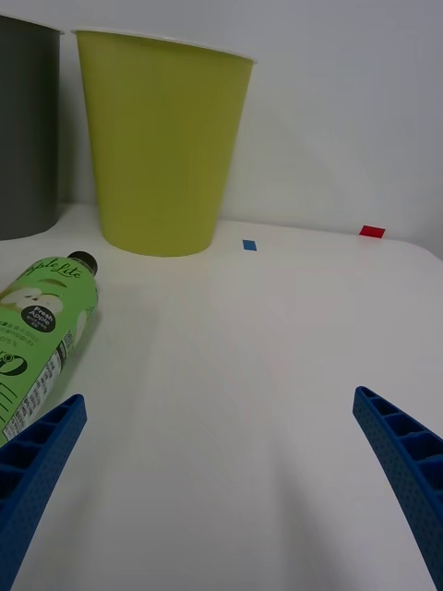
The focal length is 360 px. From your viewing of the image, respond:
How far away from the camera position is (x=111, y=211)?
0.444 metres

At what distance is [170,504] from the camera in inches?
7.72

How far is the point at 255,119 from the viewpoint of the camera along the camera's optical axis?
53.9 centimetres

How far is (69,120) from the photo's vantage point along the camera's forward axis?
20.20 inches

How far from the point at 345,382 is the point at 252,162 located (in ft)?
1.304

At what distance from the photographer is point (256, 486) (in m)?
0.213

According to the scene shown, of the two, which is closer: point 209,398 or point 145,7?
point 209,398

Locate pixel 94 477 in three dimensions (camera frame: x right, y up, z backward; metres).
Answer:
(-0.071, -0.103, -0.203)

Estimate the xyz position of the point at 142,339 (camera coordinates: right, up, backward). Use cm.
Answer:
(-6.7, -3.7, -31.4)

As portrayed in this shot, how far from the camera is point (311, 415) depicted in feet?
0.874

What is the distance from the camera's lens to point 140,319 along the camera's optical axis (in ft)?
1.114

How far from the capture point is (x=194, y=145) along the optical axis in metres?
0.391

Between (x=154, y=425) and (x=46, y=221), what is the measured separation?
1.165ft

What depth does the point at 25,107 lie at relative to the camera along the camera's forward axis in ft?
1.262

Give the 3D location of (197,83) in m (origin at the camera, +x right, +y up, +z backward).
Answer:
(-0.023, 0.208, -0.352)

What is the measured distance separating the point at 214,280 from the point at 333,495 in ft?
0.863

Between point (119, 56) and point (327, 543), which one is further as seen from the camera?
point (119, 56)

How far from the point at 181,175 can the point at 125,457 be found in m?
0.301

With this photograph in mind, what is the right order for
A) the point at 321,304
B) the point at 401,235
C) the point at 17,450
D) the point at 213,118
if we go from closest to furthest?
the point at 17,450
the point at 213,118
the point at 321,304
the point at 401,235

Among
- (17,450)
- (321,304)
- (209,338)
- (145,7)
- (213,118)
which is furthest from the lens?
(145,7)

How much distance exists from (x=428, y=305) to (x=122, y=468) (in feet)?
1.335

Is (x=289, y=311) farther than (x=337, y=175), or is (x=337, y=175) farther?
(x=337, y=175)

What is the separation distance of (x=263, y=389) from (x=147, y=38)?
1.058 feet
